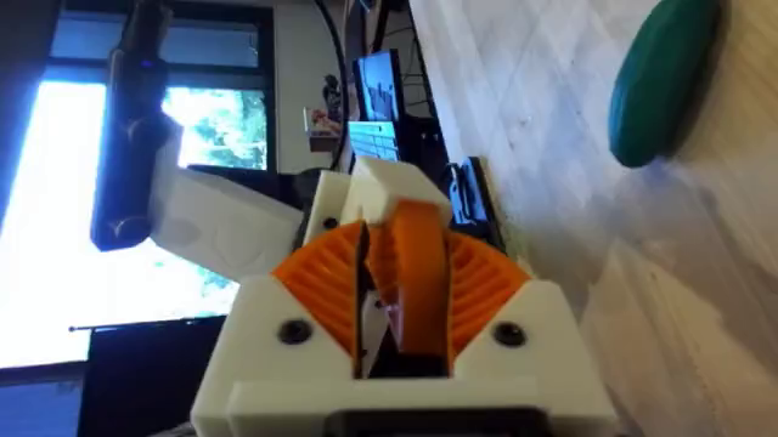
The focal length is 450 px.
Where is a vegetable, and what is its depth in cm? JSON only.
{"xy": [663, 79], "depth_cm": 21.3}
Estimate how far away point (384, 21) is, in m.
1.36
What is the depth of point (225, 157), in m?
2.75
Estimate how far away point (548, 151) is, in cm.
34.5
